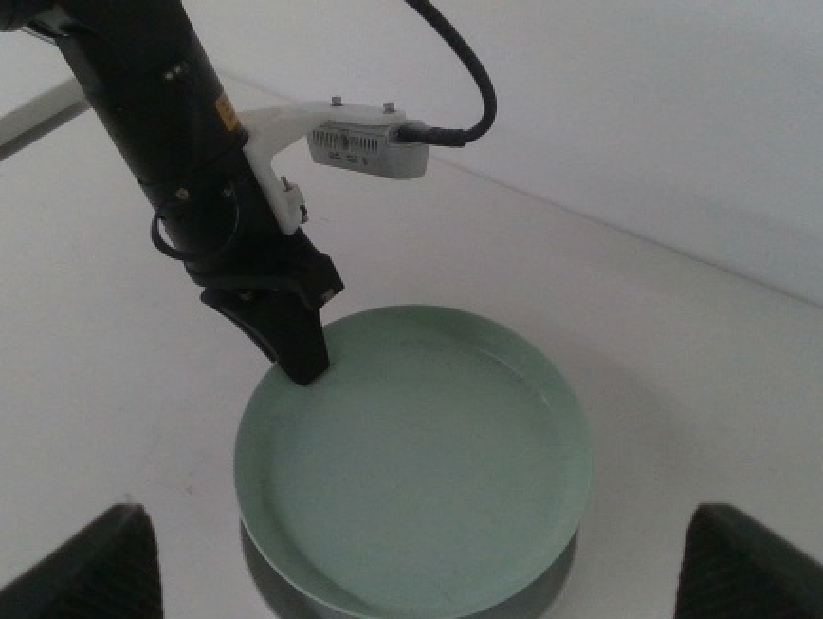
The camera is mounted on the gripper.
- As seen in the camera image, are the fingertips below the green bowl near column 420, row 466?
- Yes.
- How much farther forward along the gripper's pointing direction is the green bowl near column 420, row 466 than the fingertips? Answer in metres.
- 0.313m.
